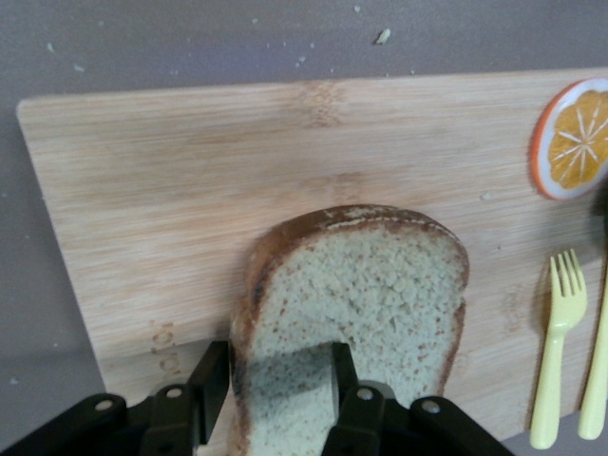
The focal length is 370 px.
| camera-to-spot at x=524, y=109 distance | 17 cm |
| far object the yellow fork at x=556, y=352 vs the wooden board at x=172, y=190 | the yellow fork |
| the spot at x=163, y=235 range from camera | 14 cm |
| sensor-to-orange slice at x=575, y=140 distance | 18 cm |
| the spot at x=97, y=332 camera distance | 14 cm |
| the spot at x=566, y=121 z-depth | 17 cm |
